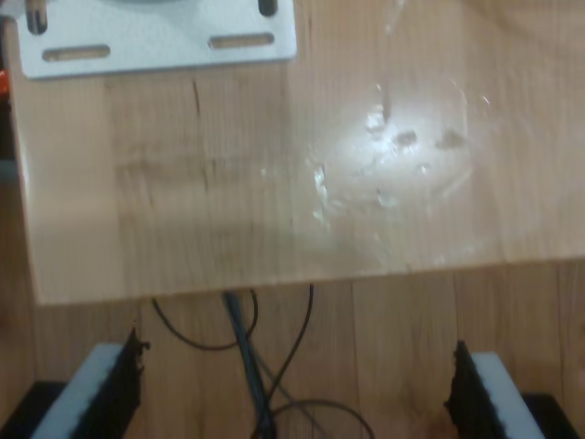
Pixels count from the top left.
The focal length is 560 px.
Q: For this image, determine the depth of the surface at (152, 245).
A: Roughly 11.3 inches
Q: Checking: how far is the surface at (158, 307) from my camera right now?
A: Roughly 41.2 inches
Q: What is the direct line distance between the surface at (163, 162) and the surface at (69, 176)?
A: Roughly 1.8 inches
